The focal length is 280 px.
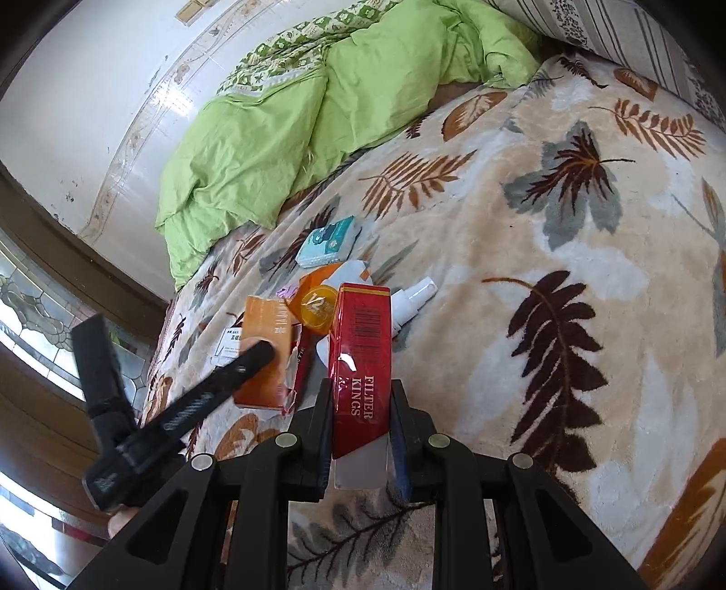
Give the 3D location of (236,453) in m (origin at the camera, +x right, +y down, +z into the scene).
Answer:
(-0.122, 0.140, 0.235)

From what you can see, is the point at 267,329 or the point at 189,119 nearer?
the point at 267,329

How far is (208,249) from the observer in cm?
59.3

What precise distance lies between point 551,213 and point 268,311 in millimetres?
243

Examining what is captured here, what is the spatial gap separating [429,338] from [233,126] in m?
0.567

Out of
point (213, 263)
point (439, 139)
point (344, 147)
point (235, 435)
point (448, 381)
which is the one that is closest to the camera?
point (448, 381)

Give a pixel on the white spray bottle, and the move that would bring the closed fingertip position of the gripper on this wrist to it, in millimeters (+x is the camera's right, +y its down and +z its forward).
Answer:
[410, 302], offset (36, -44, 65)

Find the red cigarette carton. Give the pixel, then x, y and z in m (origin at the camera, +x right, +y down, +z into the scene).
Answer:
(363, 345), at (0.002, 0.013, 0.115)

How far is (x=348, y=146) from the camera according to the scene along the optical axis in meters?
0.464

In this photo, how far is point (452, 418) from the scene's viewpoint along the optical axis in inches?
5.62

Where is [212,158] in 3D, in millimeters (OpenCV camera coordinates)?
(-310, -329, 465)

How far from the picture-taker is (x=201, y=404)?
13.3 cm

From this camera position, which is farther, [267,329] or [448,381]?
[267,329]

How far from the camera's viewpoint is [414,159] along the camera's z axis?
0.330 metres

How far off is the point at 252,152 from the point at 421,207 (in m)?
0.385

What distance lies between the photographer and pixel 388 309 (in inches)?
4.82

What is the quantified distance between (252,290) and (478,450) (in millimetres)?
369

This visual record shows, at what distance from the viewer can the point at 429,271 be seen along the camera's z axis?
0.218 metres

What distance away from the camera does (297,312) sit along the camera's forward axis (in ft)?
0.668
